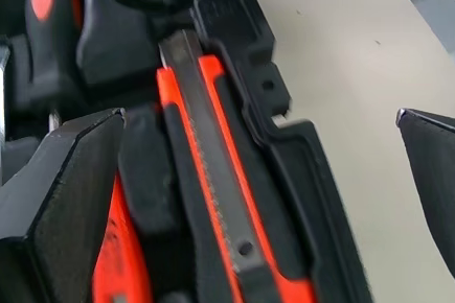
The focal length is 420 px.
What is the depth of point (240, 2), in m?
0.181
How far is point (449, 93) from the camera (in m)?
0.175
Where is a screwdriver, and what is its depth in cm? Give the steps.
Location: (54, 17)
Edge pixels: (30, 47), (75, 47)
Apparent size = 75 − 30 = 45 px
True size ≈ 1.9 cm
Depth = focal length × true size ÷ apparent size = 420 × 1.9 ÷ 45 = 17.7 cm
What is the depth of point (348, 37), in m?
0.195
